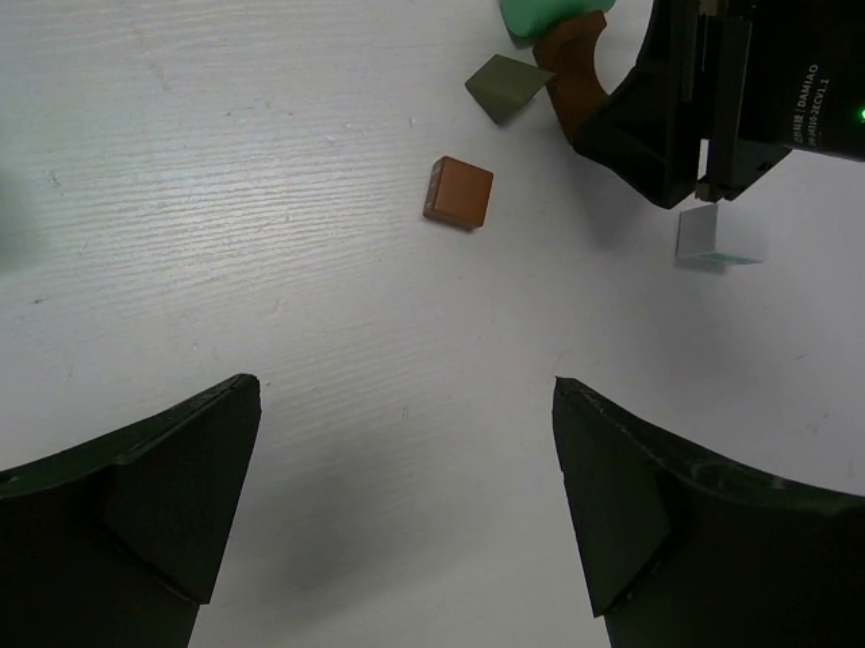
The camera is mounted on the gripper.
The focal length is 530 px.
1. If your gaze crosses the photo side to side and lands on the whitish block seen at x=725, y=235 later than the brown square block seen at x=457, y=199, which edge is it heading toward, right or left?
right
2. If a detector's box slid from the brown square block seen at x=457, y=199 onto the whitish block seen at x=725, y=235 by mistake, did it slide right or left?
right
